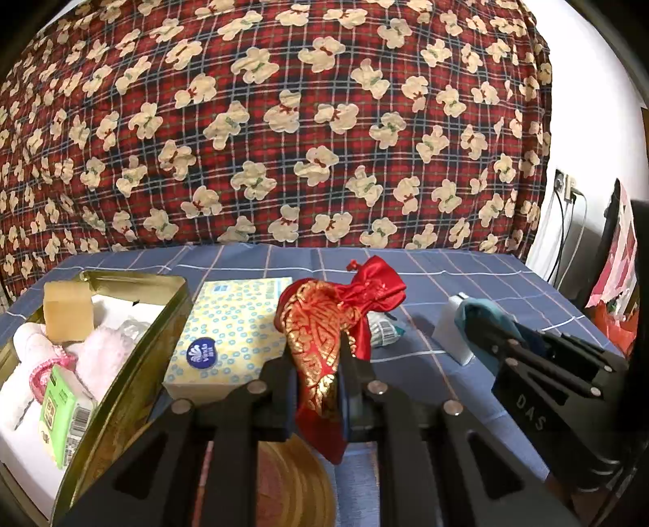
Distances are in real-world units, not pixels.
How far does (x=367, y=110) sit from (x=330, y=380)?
42.7cm

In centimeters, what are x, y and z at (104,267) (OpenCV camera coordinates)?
(-41.1, -1.8, 34.6)

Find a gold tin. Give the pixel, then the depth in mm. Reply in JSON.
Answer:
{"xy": [134, 365], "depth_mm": 133}

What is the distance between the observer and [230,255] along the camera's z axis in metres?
0.406

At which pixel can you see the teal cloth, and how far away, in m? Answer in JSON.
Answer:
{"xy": [501, 315], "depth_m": 0.132}

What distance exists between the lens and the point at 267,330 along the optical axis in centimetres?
17.1

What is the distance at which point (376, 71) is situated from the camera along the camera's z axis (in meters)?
0.314

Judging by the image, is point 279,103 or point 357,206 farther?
point 357,206

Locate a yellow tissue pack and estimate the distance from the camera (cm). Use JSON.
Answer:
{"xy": [231, 337], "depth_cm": 16.2}

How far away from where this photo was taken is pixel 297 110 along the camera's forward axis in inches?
13.24

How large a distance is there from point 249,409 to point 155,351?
0.150 m

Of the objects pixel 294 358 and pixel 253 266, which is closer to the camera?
pixel 294 358

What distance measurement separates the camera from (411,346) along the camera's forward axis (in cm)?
23.9

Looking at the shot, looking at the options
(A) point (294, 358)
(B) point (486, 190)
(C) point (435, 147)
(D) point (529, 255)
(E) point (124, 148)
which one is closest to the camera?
(A) point (294, 358)

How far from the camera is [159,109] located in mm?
283

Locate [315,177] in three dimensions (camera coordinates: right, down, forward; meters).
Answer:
(-0.004, -0.172, 0.404)

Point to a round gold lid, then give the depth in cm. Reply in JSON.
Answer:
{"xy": [292, 487], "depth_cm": 7.9}

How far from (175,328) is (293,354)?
163mm

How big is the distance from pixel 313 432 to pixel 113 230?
1.816ft

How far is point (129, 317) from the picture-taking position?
0.229m

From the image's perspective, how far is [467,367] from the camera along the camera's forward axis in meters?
0.208
